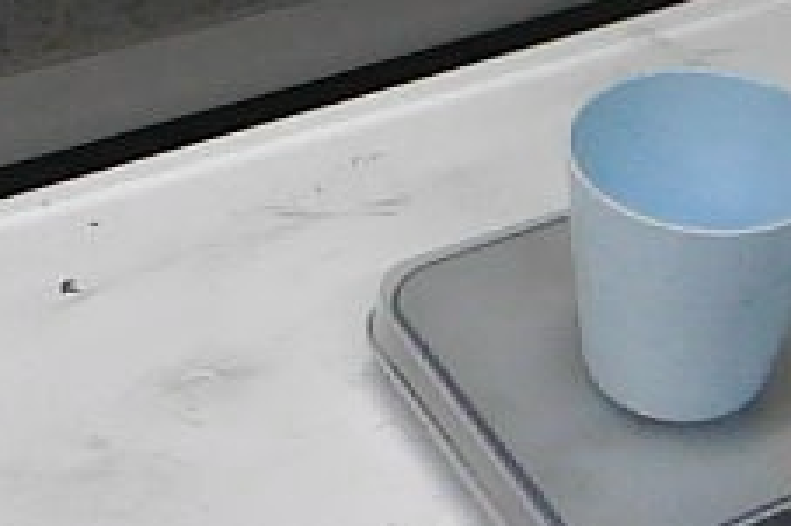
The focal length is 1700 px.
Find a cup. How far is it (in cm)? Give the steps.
Location: (705, 172)
Endpoints: (705, 71), (705, 419)
Size in pixels = 419 - 71 = 348 px
Physical size ≈ 10.1 cm
Depth = focal length * physical size / size in pixels = 1700 * 10.1 / 348 = 49.3 cm
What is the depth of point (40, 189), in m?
0.645
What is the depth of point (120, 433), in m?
0.546
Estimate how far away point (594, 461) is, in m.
0.490
